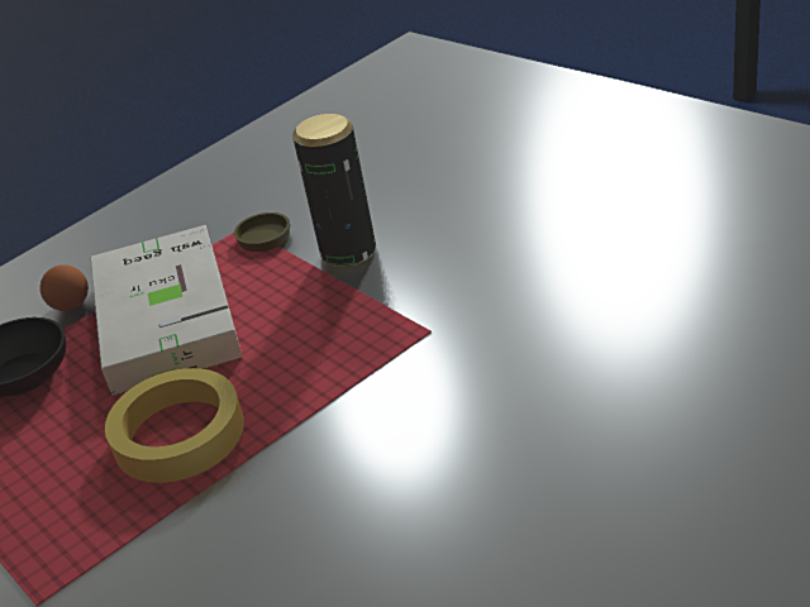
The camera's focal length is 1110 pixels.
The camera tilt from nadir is 54 deg.
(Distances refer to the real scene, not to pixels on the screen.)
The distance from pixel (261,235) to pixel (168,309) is 157 millimetres.
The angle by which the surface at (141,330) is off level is 0 deg.
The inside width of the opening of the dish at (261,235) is 49 millimetres.
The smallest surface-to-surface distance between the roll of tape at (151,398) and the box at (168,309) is 21 millimetres.
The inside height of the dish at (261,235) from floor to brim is 8 millimetres.
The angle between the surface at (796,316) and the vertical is 90 deg.
